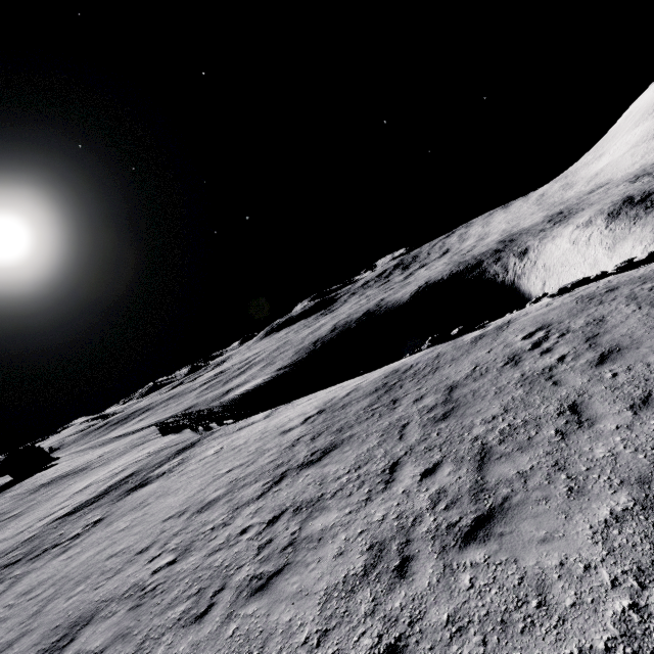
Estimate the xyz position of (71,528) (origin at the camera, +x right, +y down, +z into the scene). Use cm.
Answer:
(-1270, 1001, 1622)

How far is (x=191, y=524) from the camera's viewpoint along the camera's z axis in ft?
33.7

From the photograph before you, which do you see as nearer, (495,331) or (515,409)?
(515,409)

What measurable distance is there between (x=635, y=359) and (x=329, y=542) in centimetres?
796

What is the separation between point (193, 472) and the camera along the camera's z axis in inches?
608

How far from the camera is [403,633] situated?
14.1 feet

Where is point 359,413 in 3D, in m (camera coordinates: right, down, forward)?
(1.24, 3.32, 12.55)

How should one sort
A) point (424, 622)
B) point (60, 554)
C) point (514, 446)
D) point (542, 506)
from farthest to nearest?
point (60, 554) > point (514, 446) > point (542, 506) > point (424, 622)

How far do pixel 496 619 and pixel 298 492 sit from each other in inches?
233

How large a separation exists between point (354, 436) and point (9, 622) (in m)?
11.7

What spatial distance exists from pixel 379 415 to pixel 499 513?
6.19 meters

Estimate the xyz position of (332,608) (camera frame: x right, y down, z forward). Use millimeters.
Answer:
(88, 4406, 5117)

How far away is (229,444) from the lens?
17.3 m

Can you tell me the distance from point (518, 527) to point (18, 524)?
1281 inches

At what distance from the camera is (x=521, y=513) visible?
513 cm

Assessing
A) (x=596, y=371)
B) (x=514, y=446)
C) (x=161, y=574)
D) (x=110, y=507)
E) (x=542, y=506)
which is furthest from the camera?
(x=110, y=507)

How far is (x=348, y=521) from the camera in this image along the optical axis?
688 centimetres

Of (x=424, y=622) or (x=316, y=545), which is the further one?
(x=316, y=545)

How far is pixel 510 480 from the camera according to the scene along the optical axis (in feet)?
19.2

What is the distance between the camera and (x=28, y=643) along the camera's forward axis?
8289mm

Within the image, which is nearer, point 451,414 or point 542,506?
point 542,506

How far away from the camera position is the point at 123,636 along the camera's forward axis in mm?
6840

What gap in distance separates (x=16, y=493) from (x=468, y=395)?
51.2m
